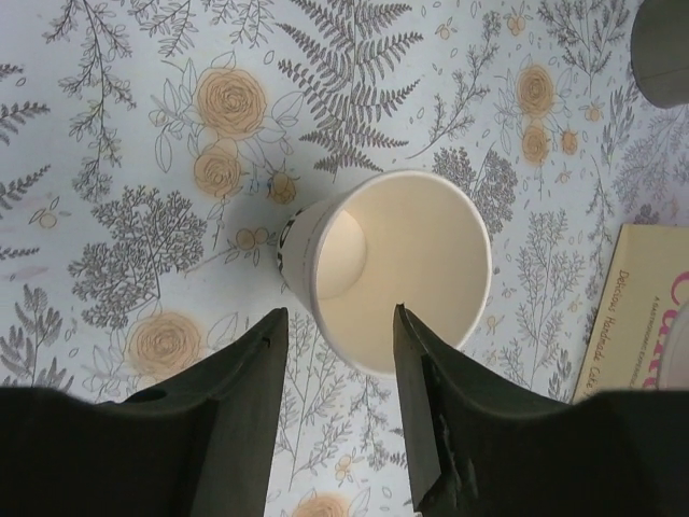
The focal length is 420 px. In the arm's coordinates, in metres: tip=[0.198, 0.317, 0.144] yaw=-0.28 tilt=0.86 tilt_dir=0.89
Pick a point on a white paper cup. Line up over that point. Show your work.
White paper cup: at (401, 239)
Where the gripper would land: (324, 309)
Error right in the picture ≈ 0.071 m
Error up in the picture ≈ 0.024 m
Picture right, in the arm's axes = (cos(yaw), sin(yaw)) = (cos(-0.28), sin(-0.28)) = (0.961, -0.276)
Picture up, in the arm's axes = (-sin(yaw), cos(yaw)) = (0.276, 0.961)
Move = error right × picture right + error up × picture up = 0.071 × (0.961, -0.276) + 0.024 × (0.276, 0.961) = (0.075, 0.003) m
Target = tip + move = (0.198, 0.317) + (0.075, 0.003) = (0.273, 0.320) m
Distance to move = √(0.075² + 0.003²) = 0.075 m
Lined up before moving (within 0.02 m)? 0.075 ≥ 0.02, so no
